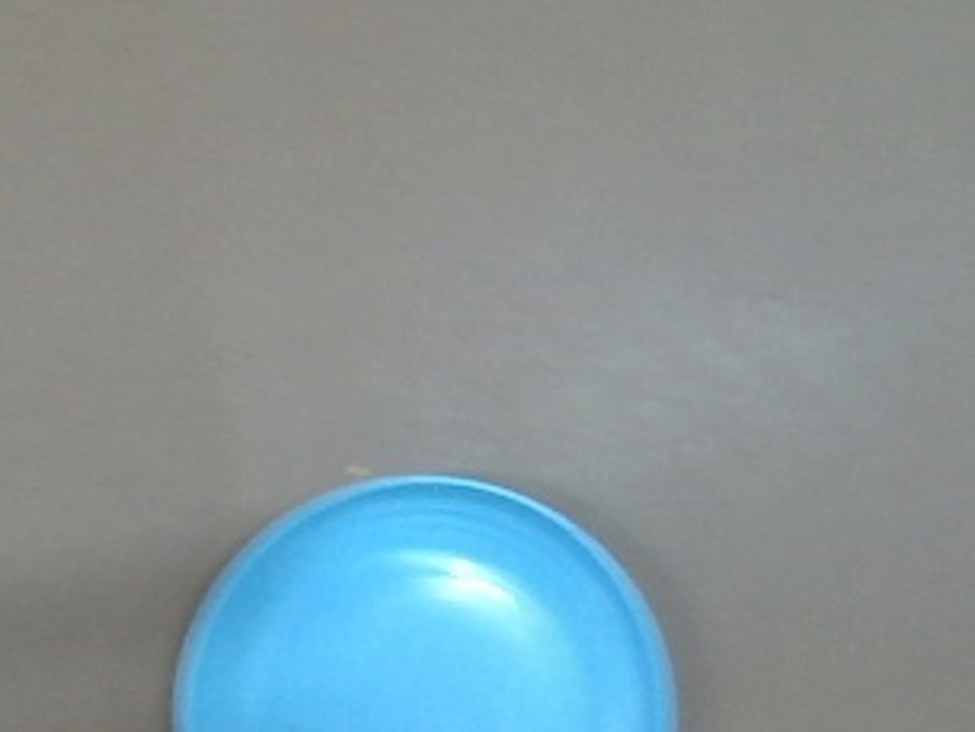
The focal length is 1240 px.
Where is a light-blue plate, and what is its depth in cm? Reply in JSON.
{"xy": [423, 704], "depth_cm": 51.3}
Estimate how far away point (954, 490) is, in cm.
51.4
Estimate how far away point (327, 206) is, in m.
0.511
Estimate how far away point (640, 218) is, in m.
0.510
